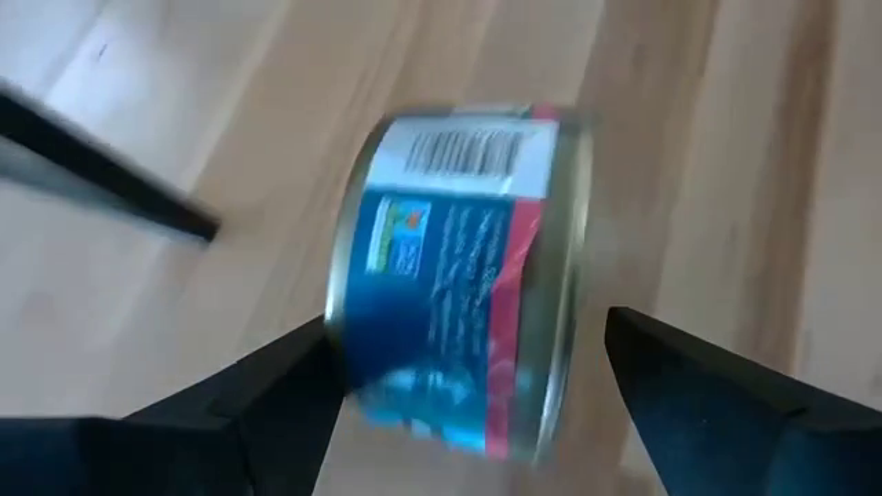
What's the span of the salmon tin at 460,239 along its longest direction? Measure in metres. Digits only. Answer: 0.070
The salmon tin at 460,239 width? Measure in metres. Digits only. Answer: 0.047
